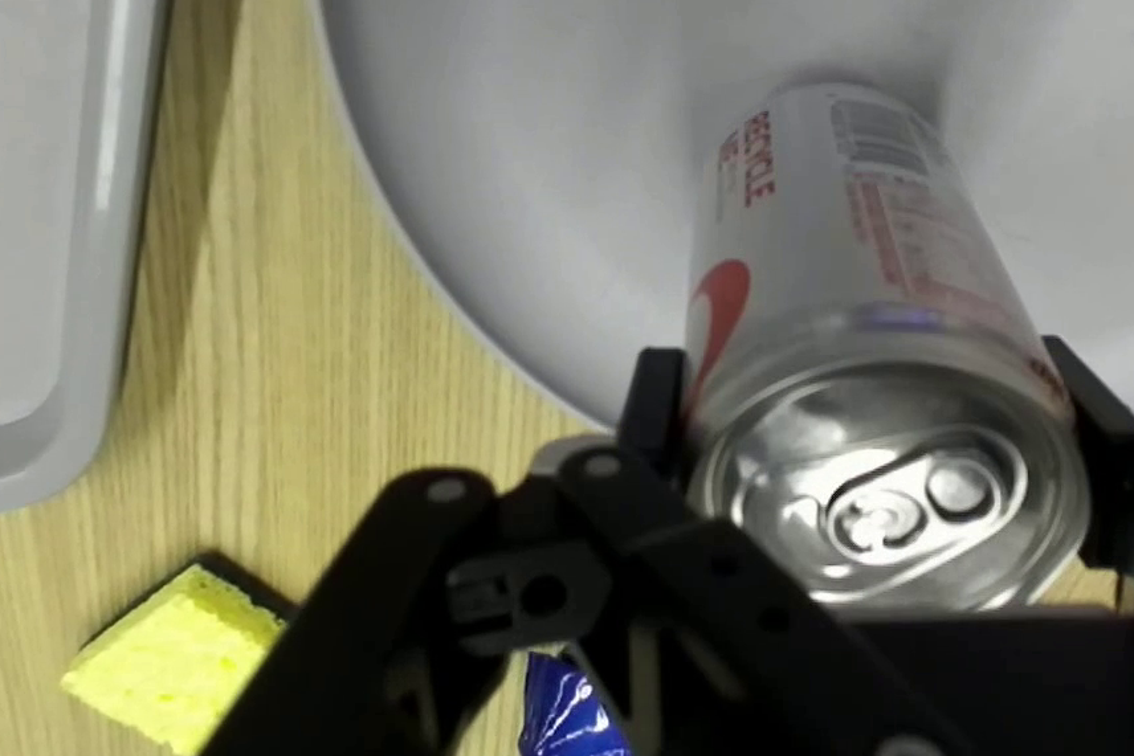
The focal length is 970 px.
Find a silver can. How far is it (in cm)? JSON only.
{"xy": [876, 399], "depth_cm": 13.0}
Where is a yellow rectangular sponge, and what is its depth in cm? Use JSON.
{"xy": [163, 667], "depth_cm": 30.6}
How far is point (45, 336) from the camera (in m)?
0.26
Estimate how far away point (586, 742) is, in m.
0.27
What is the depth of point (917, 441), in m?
0.13
